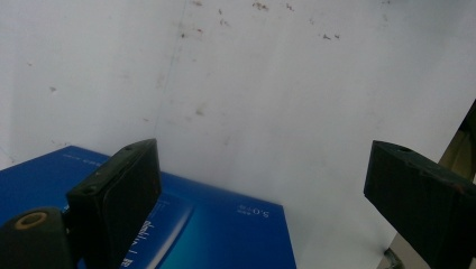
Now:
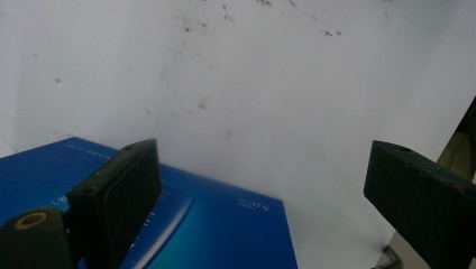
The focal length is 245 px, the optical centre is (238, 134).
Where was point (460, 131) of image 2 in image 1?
[461, 130]
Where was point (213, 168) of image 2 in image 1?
[212, 174]
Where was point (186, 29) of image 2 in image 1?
[182, 35]
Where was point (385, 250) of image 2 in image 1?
[386, 253]
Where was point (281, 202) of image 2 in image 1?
[281, 207]
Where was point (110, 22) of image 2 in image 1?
[104, 30]
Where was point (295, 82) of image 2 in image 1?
[294, 87]
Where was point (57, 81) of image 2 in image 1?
[52, 89]
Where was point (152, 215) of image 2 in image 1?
[151, 227]
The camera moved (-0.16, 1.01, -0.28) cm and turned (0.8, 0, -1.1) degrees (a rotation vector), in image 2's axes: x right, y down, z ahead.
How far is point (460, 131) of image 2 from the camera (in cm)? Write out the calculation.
Same point in image 1: (461, 130)
Lens distortion: small
Without the rotation = (461, 130) rotated by (-0.8, 0, 1.1) degrees = (461, 138)
Shift in y = 138 − 131 = 7 px, too small to triangulate
Depth ≈ 40.2 cm
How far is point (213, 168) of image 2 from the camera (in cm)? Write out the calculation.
Same point in image 1: (212, 174)
Lens distortion: small
Without the rotation = (212, 174) rotated by (-0.8, 0, 1.1) degrees = (211, 177)
Shift in y = 177 − 168 = 9 px, too small to triangulate
Depth ≈ 27.1 cm
